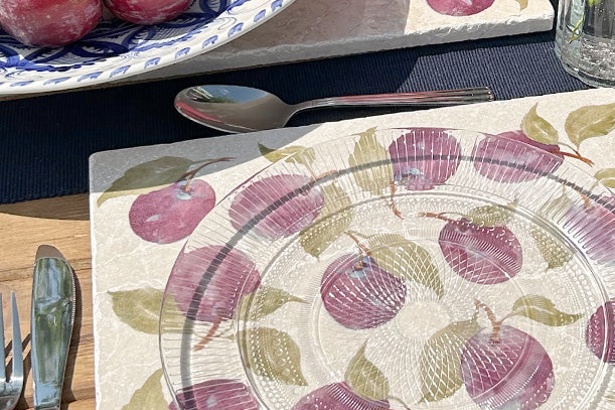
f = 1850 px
distance from the metal spoon @ (278, 112) to the point at (369, 175) = 7.4 cm
the metal spoon @ (278, 112) z-depth = 100.6 cm
the point at (232, 0) → the point at (331, 202) length = 15.3 cm
